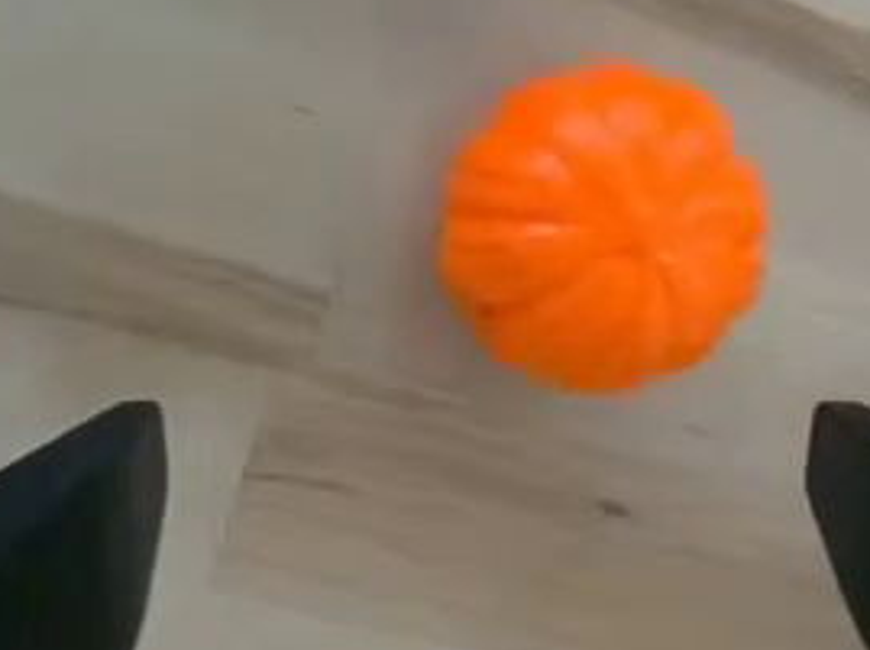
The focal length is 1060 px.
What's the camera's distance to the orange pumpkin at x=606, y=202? Approximately 0.154 m
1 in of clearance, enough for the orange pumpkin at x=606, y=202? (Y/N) N
